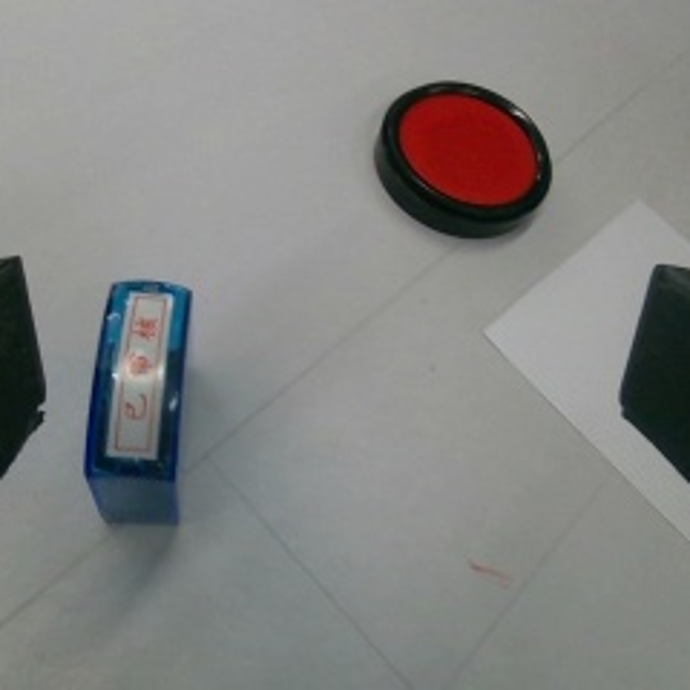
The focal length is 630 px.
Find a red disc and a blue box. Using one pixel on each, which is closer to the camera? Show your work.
Red disc: pixel (467, 145), depth ≈ 24.0 cm
Blue box: pixel (130, 458), depth ≈ 12.8 cm
Comparison: 12.8 < 24.0
Answer: blue box
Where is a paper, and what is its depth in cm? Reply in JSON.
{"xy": [562, 334], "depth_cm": 22.4}
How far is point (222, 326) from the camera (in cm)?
20.4
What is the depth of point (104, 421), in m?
0.129
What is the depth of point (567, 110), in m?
0.276
